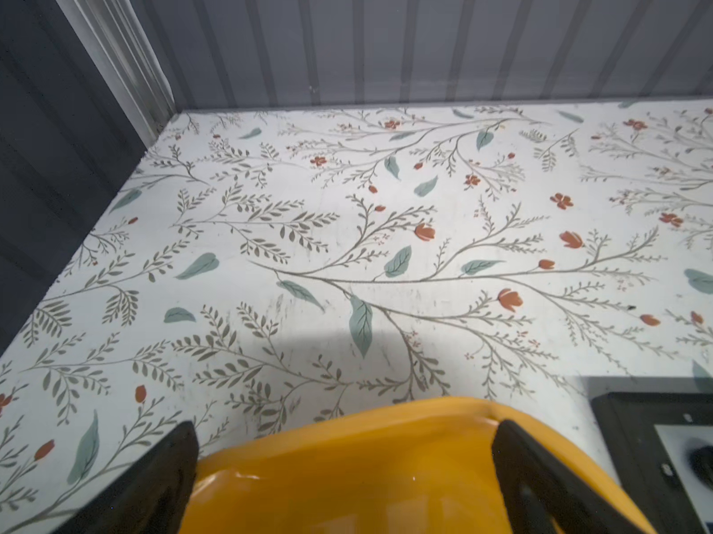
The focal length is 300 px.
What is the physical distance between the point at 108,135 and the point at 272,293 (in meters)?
0.29

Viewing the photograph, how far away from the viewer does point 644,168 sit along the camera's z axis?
0.27 meters

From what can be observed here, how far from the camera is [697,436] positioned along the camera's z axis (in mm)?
139

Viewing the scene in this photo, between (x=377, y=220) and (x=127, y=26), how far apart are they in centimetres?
35.1

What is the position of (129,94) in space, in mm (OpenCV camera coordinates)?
(-271, -193, 348)

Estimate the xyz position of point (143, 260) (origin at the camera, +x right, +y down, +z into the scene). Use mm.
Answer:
(-166, -4, 227)

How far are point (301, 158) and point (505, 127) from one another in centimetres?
20.9

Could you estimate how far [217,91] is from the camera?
0.38 m

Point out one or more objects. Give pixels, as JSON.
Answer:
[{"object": "glossy yellow tray", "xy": [380, 416]}]

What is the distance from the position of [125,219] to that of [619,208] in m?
0.41

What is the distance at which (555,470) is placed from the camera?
74 millimetres

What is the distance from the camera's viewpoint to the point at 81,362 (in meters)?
0.18

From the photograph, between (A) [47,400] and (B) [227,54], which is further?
(B) [227,54]

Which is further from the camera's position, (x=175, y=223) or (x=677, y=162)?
(x=677, y=162)

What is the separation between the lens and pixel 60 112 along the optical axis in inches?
10.85

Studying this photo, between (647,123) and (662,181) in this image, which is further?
(647,123)

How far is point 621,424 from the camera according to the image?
0.470ft

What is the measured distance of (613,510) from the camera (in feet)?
0.21
